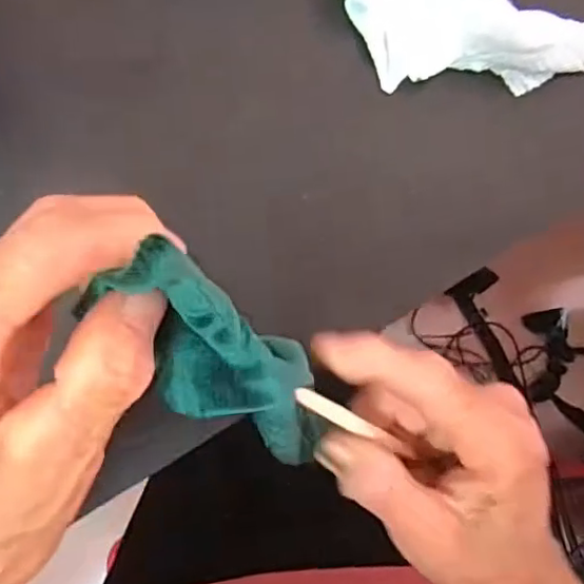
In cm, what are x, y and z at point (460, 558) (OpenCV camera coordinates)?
(6.2, 9.7, 24.5)

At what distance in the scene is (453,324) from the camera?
1042 mm

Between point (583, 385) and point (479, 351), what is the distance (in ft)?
1.091

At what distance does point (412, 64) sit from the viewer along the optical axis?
0.293 metres

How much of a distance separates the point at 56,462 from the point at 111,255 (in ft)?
0.160

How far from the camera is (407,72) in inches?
11.57

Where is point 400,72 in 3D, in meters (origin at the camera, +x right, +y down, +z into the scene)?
(0.050, -0.102, 0.295)

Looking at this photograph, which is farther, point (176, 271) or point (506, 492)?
point (506, 492)

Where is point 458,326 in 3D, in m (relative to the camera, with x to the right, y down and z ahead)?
(0.264, 0.053, 1.039)

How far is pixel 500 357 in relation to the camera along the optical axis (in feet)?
3.389

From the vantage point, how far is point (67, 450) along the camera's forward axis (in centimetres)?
15.3

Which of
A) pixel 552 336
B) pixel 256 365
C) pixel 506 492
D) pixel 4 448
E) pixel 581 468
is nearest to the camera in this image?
pixel 4 448

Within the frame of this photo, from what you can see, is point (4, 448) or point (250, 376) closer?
point (4, 448)

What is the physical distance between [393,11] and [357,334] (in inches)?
6.23

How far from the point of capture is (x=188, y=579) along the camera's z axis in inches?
19.48

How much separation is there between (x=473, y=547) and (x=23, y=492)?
164 millimetres

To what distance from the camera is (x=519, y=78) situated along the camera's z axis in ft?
0.978

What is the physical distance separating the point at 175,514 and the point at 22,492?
379mm

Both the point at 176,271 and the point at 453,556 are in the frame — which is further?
the point at 453,556

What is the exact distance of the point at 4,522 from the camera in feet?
0.494

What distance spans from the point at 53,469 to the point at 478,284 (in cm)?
96.0

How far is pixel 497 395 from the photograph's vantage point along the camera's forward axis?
9.34 inches

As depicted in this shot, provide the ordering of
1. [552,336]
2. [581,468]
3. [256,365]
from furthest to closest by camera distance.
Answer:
1. [552,336]
2. [581,468]
3. [256,365]
